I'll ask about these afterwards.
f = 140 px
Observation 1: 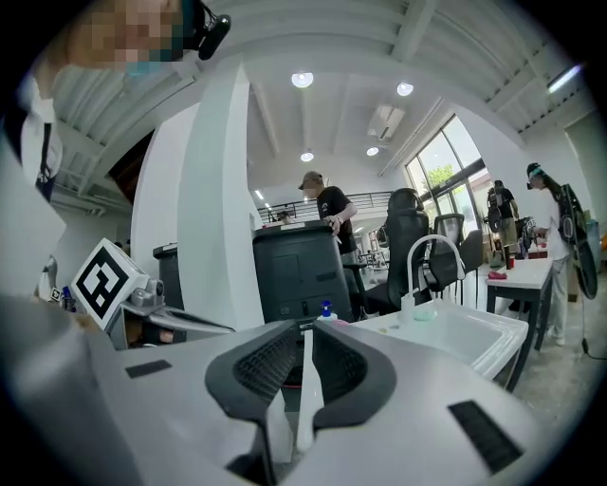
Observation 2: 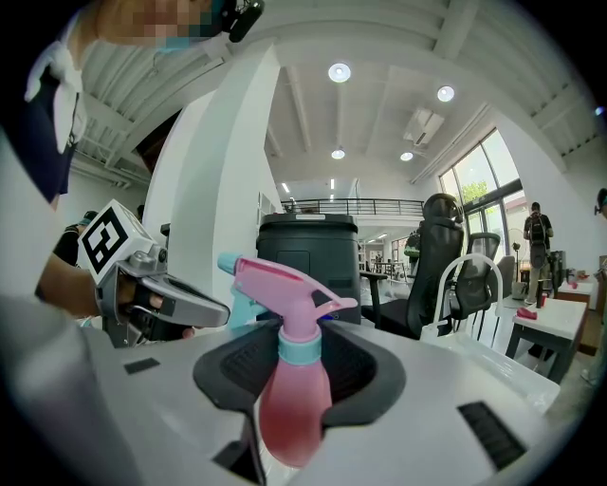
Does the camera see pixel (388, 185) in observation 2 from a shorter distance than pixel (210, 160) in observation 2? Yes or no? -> No.
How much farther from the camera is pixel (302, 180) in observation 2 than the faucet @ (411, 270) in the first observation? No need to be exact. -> 5.0 meters.
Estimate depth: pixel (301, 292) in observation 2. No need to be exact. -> About 0.1 meters.
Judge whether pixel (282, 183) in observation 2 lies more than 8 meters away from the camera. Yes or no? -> No.
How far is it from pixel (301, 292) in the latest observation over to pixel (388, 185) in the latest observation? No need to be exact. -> About 6.7 meters.
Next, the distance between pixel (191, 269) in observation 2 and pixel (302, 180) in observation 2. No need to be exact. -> About 5.8 meters.
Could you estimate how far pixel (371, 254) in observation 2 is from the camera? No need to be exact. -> About 5.6 meters.
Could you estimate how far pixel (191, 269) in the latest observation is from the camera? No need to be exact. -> About 0.3 meters.
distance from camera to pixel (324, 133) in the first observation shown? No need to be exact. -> About 4.4 meters.
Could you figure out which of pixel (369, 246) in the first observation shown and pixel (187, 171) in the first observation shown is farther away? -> Pixel (369, 246) in the first observation shown.
